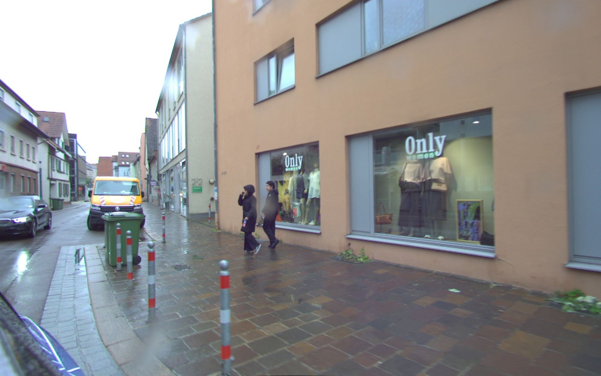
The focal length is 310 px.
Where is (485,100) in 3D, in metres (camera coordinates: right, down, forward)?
(2.91, -1.30, 4.80)

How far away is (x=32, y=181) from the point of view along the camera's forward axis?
92.3 feet

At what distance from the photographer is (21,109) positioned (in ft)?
84.7

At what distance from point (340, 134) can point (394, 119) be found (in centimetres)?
144

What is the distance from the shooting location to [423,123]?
6.32 meters

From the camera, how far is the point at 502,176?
5.27 m

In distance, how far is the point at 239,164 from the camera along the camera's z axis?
423 inches

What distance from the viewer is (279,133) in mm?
8950

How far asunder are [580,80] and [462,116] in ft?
6.32

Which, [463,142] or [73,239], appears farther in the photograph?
[73,239]

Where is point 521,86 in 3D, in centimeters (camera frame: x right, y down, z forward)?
(323, -140, 448)

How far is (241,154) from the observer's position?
10.7 meters

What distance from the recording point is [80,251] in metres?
8.35

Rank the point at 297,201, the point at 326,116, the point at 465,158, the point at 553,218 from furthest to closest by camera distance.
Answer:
the point at 297,201 → the point at 326,116 → the point at 465,158 → the point at 553,218

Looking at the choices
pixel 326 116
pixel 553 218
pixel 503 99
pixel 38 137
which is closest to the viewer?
pixel 553 218

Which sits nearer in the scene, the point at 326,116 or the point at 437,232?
the point at 437,232

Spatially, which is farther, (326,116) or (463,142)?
(326,116)

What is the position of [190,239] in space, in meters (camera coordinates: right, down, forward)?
(-5.33, 2.58, 15.84)

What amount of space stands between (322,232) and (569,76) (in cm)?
523

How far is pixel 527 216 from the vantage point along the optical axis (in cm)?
443

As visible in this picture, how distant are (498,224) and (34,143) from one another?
36.9 metres

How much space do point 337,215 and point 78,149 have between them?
8094 cm

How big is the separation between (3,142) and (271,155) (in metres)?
23.3
